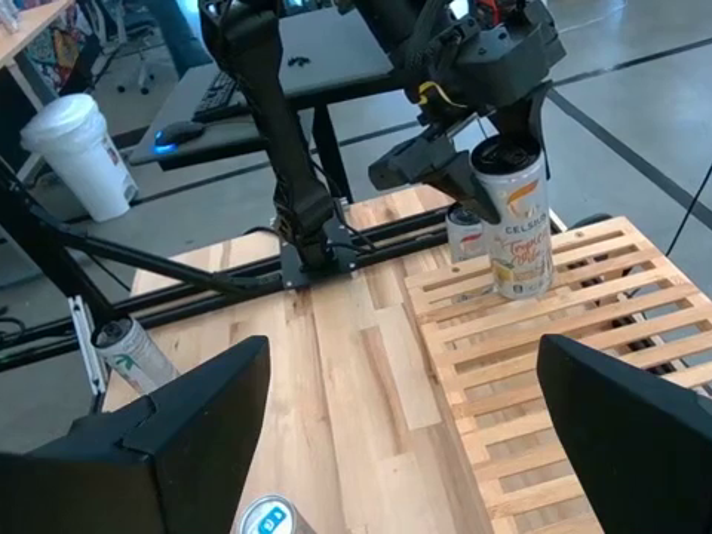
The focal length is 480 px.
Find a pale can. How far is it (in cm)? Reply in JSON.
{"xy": [513, 223], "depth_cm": 39.6}
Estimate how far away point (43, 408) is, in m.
1.833
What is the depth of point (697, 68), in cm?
270.6
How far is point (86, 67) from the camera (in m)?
4.341
